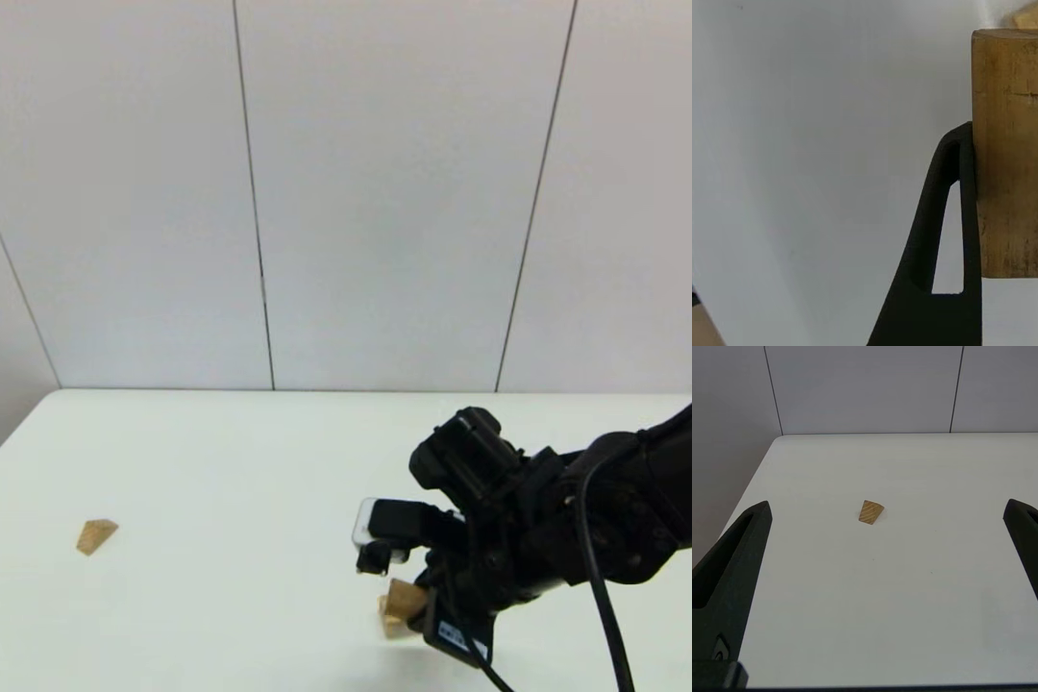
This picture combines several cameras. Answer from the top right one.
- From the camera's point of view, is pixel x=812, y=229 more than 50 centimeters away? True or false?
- False
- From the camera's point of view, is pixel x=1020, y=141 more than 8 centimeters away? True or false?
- True
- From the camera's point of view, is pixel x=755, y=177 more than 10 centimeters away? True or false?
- True
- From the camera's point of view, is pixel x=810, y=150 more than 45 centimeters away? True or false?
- False
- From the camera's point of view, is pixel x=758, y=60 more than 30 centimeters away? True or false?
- False
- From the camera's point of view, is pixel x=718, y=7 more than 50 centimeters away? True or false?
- False
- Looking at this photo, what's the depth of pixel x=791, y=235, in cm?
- 23.8 centimeters
